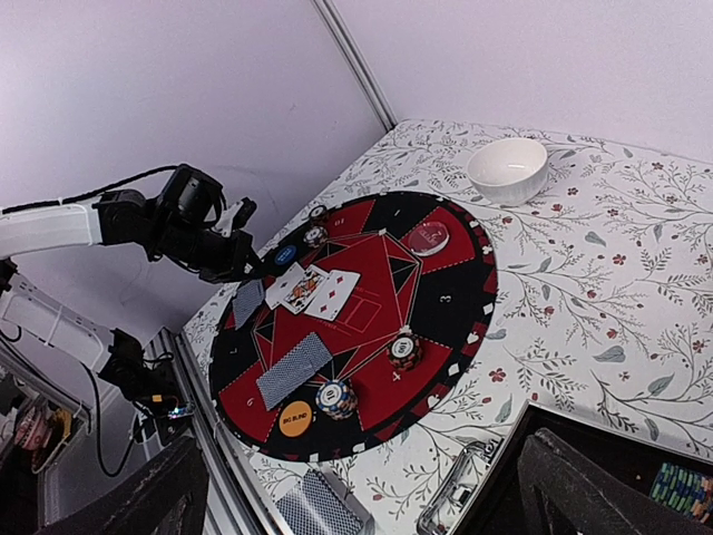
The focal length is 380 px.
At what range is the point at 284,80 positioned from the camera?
0.750 m

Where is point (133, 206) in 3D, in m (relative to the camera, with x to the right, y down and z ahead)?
(-0.284, -0.074, 0.419)

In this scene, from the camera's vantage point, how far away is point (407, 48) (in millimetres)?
686

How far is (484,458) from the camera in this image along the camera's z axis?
0.310m

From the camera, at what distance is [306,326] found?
0.550 m

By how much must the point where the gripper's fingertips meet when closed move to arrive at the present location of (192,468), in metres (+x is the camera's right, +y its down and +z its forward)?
(-0.047, 0.004, -0.006)

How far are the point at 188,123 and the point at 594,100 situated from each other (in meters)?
0.729

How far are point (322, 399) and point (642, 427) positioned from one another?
0.335 m

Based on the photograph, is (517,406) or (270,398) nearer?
(517,406)

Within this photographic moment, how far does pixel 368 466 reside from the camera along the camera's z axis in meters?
0.360

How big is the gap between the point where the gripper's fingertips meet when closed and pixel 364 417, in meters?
0.330

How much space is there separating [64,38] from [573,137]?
0.928 m

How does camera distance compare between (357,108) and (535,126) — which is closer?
(535,126)

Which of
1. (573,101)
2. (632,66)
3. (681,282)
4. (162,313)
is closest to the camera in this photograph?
(681,282)

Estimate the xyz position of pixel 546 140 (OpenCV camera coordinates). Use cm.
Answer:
(32.3, -21.3, 57.4)

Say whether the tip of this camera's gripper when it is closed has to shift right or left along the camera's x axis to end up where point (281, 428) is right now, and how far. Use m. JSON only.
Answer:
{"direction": "left", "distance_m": 0.097}

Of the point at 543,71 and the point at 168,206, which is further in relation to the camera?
the point at 543,71

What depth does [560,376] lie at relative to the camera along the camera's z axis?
1.070 ft

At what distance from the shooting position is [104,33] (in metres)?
0.506

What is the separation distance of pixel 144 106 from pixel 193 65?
0.414 feet

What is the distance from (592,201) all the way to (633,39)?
0.237 metres

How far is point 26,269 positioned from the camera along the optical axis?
55.2cm

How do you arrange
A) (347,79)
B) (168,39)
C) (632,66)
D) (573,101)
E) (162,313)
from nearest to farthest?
(632,66)
(573,101)
(168,39)
(162,313)
(347,79)

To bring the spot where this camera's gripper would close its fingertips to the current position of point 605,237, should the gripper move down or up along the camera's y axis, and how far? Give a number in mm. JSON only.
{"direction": "up", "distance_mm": 86}

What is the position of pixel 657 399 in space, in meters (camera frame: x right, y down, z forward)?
(0.274, 0.123, 0.257)

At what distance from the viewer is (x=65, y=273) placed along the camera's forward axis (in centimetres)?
60.8

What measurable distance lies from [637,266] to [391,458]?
344 millimetres
